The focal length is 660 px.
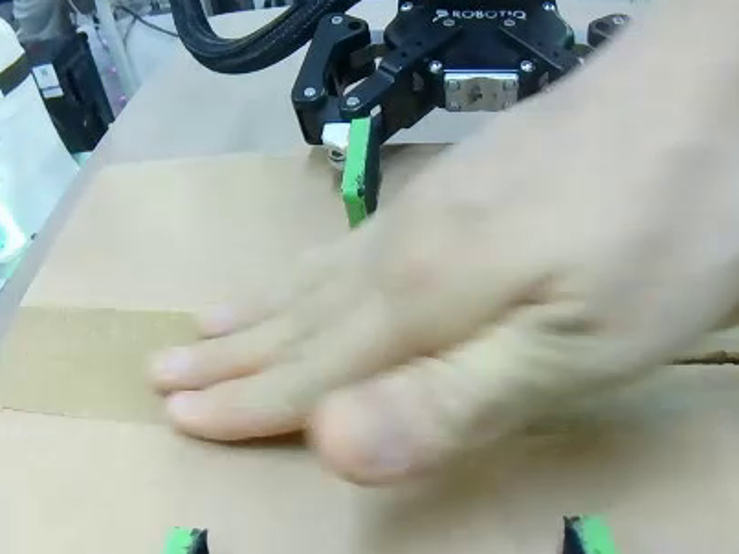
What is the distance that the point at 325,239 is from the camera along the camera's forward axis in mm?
247

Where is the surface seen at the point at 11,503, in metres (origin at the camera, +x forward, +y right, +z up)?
(0.156, -0.099, -0.061)

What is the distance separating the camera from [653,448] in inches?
6.08

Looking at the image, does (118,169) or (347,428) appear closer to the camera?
(347,428)

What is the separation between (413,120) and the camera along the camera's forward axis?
0.925 ft

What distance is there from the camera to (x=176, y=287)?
0.238 m

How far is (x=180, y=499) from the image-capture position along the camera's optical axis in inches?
6.12

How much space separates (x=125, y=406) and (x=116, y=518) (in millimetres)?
54

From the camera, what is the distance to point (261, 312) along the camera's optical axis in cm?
20.1

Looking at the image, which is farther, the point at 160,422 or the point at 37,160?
the point at 37,160

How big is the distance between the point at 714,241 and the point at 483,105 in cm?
16.0

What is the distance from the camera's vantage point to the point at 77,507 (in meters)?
0.155

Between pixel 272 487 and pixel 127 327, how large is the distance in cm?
9.6

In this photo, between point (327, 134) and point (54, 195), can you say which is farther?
point (54, 195)

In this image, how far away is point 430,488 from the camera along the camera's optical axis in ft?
0.519

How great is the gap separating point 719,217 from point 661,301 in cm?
2.3

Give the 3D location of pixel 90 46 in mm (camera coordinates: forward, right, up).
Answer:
(2105, -969, 829)

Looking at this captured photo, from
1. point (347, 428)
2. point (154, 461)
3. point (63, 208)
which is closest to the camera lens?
point (347, 428)

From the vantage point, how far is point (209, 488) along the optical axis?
0.527 feet

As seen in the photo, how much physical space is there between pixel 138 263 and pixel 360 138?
99mm

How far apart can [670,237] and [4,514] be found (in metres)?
0.180

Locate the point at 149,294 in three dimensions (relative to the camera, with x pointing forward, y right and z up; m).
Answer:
(0.236, -0.081, -0.006)

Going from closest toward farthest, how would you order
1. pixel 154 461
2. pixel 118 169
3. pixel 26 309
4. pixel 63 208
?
pixel 154 461 < pixel 26 309 < pixel 118 169 < pixel 63 208
